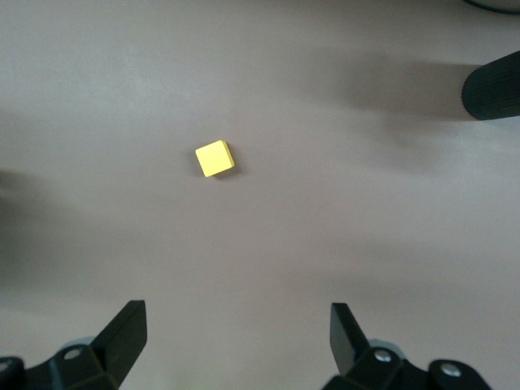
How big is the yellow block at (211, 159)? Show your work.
True size ≈ 5.8 cm
Edges: (199, 165), (231, 152)
Size in pixels = √((231 − 199)² + (165 − 152)²) = 35 px
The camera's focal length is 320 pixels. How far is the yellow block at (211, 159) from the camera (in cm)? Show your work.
Depth = focal length × true size / size in pixels = 320 × 5.8 / 35 = 53.0 cm
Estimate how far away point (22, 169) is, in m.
0.590
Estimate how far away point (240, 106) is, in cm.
56.4
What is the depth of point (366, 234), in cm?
59.2
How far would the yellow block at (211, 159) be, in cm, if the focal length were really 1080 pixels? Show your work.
Depth = focal length × true size / size in pixels = 1080 × 5.8 / 35 = 179.0 cm
